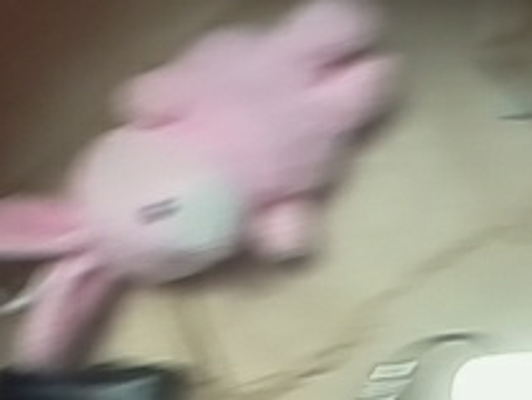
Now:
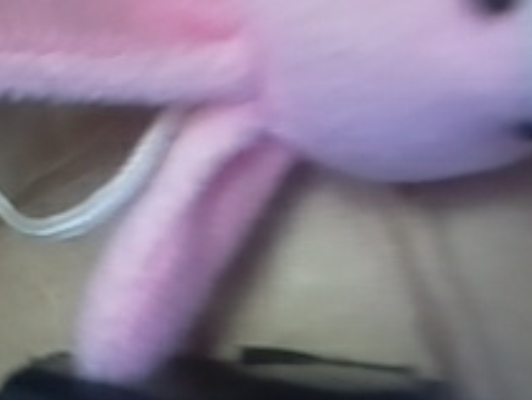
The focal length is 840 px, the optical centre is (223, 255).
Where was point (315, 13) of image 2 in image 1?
[105, 221]
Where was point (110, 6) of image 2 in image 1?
[32, 220]
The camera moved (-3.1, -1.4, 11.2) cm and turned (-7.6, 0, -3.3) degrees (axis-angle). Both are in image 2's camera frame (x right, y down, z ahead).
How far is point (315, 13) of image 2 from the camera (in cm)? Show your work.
Same point in image 1: (105, 221)
Lens distortion: small
Without the rotation = (105, 221) rotated by (7.6, 0, 3.3) degrees = (109, 101)
Shift in x = 109 - 315 = -206 px
Pixels from centre = 109 - 223 = -114 px
Depth = (focal length * move right - pixels from centre * move ahead) / shift = (840 * (-3.1) - (-114) * 11.2) / (-206) = (-2604 - (-1276.8)) / (-206) = -1327.2 / (-206) = 6.4 cm
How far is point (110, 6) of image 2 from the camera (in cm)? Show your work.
Same point in image 1: (32, 220)
Lens distortion: small
Without the rotation = (32, 220) rotated by (7.6, 0, 3.3) degrees = (35, 96)
Shift in y = 96 - 6 = 90 px
Pixels from centre = 96 - 255 = -159 px
Depth = (focal length * move down - pixels from centre * move ahead) / shift = (840 * (-1.4) - (-159) * 11.2) / 90 = (-1176 - (-1780.8)) / 90 = 604.8 / 90 = 6.7 cm
